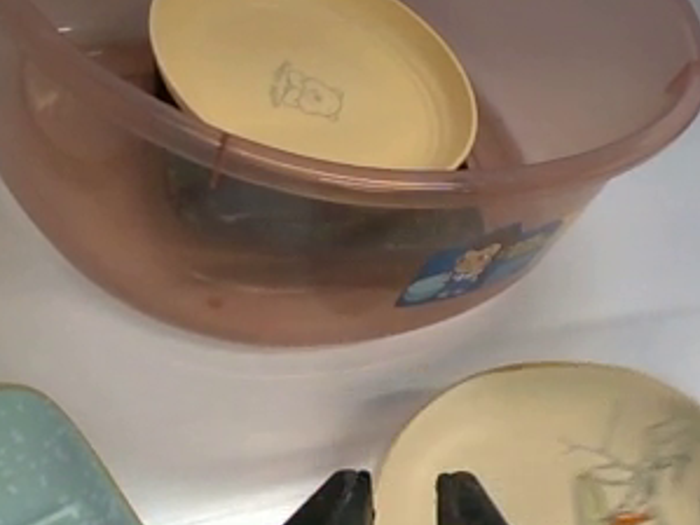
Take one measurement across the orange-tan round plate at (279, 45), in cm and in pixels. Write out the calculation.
True size: about 19.5 cm
Opposite edges: (151, 18), (473, 99)
Apparent size = sqrt((473 - 151)^2 + (99 - 18)^2) = 332 px
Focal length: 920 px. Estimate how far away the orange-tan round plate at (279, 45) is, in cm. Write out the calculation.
Depth = focal length * true size / apparent size = 920 * 19.5 / 332 = 54.0 cm
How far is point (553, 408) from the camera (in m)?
0.471
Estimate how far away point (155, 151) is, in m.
0.369
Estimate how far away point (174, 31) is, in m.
0.491
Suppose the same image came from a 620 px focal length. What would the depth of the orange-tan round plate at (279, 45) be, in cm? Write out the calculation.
Depth = focal length * true size / apparent size = 620 * 19.5 / 332 = 36.4 cm
